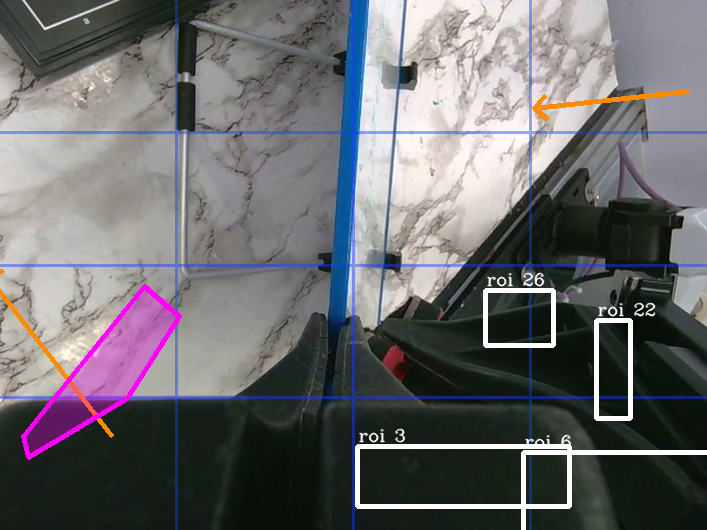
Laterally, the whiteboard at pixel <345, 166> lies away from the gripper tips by 0.1 inches to the right.
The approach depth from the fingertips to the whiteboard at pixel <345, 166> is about 1.1 inches.
